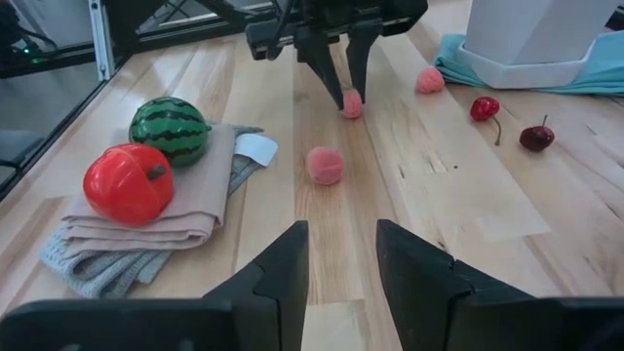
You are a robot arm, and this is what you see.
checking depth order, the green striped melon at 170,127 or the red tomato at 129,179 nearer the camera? The red tomato
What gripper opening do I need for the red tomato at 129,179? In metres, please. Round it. 0.06m
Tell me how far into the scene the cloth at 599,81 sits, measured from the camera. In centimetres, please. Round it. 30cm
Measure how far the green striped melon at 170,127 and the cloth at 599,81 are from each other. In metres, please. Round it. 0.40m
